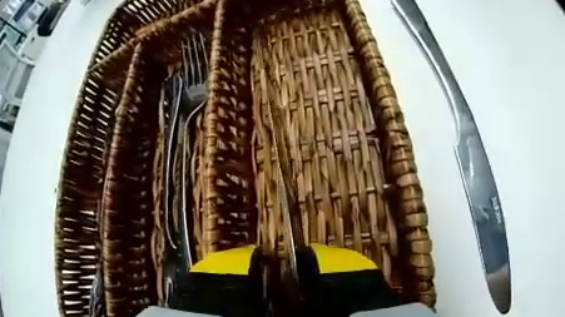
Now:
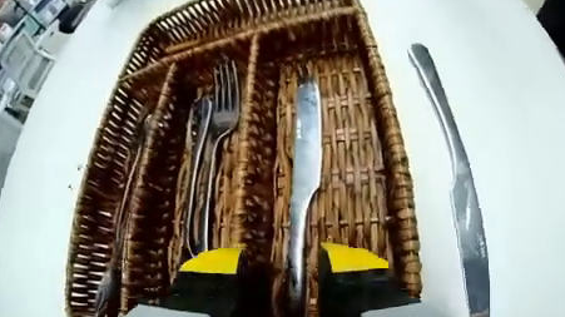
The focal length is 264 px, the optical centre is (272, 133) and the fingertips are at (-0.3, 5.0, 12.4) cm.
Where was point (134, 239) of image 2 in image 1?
[111, 237]
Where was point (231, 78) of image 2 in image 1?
[199, 49]
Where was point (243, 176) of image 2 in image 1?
[212, 152]
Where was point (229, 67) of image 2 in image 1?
[197, 38]
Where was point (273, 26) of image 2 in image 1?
out of view
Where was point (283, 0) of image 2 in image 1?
out of view
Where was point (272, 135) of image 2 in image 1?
[247, 105]
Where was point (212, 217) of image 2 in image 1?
[190, 203]
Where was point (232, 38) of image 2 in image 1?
[196, 6]
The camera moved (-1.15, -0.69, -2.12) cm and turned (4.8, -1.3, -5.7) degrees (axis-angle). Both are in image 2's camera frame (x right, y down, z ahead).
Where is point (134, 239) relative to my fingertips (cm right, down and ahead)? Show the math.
Same point in image 1: (111, 237)
Lens distortion: too large to triangulate
Depth by eye ~ 15.8 cm
Right of the camera ~ -9.8 cm
Down from the camera ~ 7.5 cm
Offset = (right, down, depth) - fingertips = (-9.8, 7.5, 15.8) - (-0.3, 5.0, 12.4) = (-9.5, 2.5, 3.4) cm
Between the fingers? no
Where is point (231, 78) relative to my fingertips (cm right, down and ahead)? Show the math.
Same point in image 1: (199, 49)
Lens distortion: too large to triangulate
Depth by eye ~ 23.0 cm
Right of the camera ~ -3.7 cm
Down from the camera ~ -5.0 cm
Offset = (right, down, depth) - fingertips = (-3.7, -5.0, 23.0) - (-0.3, 5.0, 12.4) = (-3.4, -10.0, 10.6) cm
Between the fingers? no
